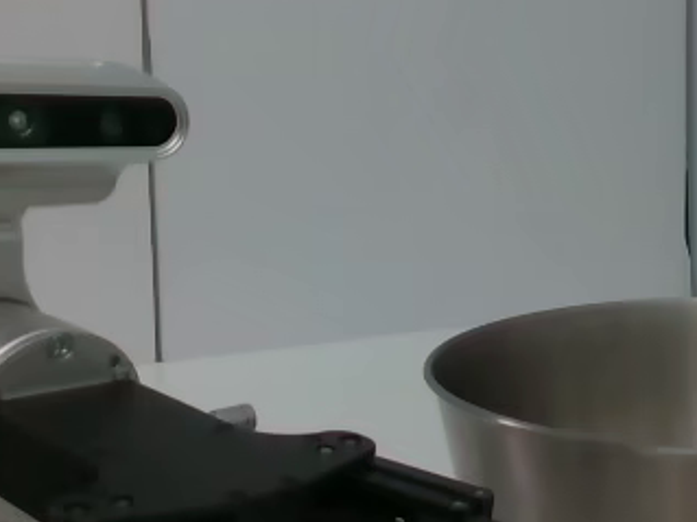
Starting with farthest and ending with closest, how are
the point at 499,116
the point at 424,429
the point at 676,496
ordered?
the point at 499,116 → the point at 424,429 → the point at 676,496

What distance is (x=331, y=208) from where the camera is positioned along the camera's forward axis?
0.911 m

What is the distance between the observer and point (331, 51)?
89.3 cm

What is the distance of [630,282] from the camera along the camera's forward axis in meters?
0.994

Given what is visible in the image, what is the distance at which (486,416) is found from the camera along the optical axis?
435 mm

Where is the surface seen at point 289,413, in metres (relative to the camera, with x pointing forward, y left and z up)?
(0.771, 0.033, -0.087)

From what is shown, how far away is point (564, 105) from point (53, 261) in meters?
0.369

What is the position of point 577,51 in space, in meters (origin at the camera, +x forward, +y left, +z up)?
(0.947, -0.167, 0.153)

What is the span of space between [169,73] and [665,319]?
426mm

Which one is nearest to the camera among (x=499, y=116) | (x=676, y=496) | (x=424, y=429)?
(x=676, y=496)

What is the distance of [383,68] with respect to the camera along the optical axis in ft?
2.972

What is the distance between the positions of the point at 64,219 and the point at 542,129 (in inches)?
13.25

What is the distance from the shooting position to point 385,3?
2.947ft

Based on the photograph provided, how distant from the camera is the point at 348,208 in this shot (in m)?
0.915

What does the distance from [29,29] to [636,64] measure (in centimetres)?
42.9

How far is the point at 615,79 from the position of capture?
96.1 centimetres

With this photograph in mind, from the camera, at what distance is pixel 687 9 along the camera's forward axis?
0.971 m

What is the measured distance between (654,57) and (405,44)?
0.200 metres

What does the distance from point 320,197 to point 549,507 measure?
1.666 ft

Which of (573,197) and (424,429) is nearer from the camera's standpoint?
(424,429)

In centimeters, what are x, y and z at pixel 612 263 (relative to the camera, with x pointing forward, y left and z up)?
(98.6, -19.9, -0.3)

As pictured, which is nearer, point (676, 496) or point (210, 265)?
point (676, 496)
